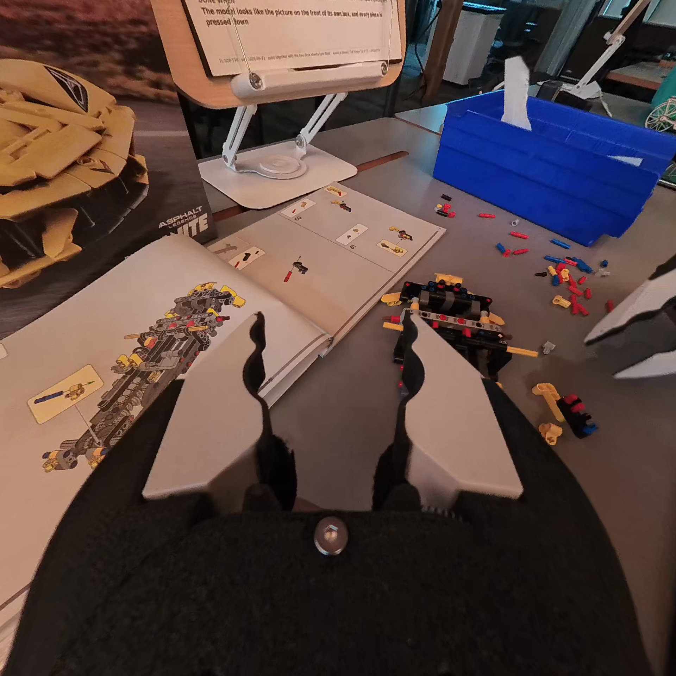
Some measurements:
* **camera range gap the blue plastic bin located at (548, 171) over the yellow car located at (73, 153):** 176 millimeters
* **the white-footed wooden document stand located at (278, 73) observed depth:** 280 millimeters
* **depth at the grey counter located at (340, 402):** 223 millimeters
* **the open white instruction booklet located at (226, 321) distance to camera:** 238 millimeters
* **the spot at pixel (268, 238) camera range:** 339 millimeters
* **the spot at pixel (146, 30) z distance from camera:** 202 millimeters
